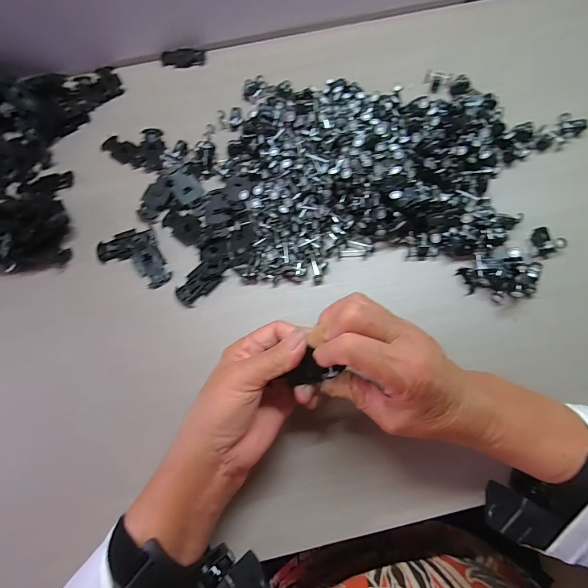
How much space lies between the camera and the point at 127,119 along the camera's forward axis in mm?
421

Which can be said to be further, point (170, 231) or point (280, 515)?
point (170, 231)

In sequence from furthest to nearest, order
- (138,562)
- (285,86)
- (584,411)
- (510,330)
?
1. (285,86)
2. (510,330)
3. (584,411)
4. (138,562)

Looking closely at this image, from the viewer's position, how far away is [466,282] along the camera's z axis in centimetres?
31.8

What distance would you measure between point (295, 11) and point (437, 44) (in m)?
0.95

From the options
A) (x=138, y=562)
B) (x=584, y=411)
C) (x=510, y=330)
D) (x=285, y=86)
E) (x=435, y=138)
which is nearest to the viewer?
(x=138, y=562)

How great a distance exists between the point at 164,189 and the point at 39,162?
0.18m

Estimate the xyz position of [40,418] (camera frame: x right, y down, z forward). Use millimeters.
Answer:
(-339, 166, 432)

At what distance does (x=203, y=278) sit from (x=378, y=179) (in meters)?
0.20

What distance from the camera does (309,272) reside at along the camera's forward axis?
0.33 metres

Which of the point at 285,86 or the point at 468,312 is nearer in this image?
the point at 468,312

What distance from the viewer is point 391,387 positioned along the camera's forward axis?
193 millimetres

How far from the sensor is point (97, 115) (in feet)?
1.41

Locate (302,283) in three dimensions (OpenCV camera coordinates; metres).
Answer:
(0.008, -0.011, 0.328)

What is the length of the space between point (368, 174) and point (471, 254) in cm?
13.1

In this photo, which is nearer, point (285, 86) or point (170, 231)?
point (170, 231)

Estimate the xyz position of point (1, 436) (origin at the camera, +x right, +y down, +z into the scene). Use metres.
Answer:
(-0.370, 0.180, 0.410)

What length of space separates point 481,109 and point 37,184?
0.54 m

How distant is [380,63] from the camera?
53.5 centimetres

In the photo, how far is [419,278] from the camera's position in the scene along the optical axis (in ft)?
1.07

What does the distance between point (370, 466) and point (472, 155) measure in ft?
1.07

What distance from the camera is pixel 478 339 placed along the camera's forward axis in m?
0.31

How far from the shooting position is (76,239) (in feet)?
1.16
